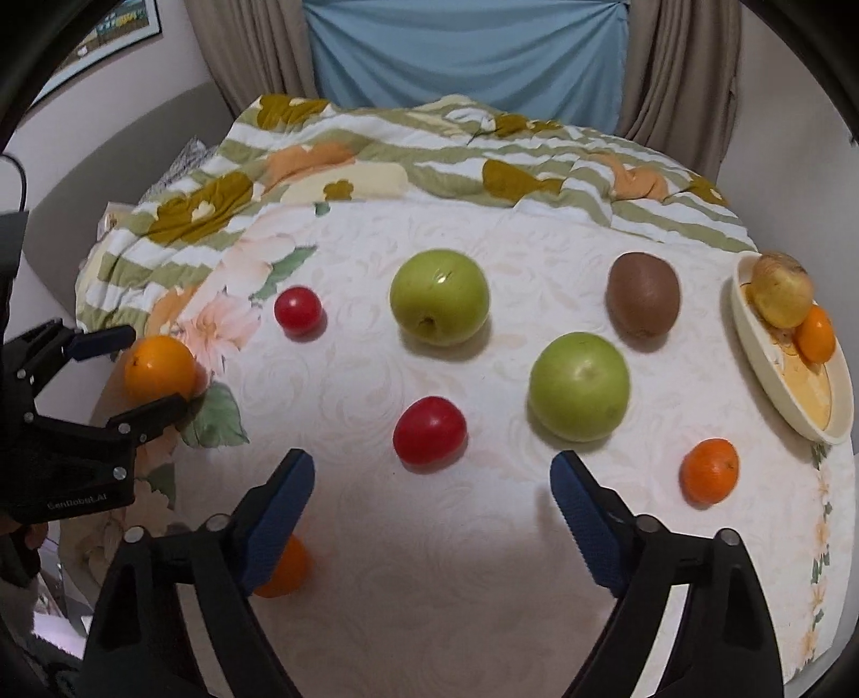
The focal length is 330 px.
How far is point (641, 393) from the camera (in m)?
0.165
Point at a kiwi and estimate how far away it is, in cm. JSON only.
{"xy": [642, 294], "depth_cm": 16.3}
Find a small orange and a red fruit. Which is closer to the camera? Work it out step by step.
Small orange: at (293, 568), depth ≈ 11.5 cm
Red fruit: at (430, 430), depth ≈ 14.1 cm
Depths: 11.5 < 14.1
Closer to the camera: small orange
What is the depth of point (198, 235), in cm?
63.3
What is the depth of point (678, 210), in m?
0.571
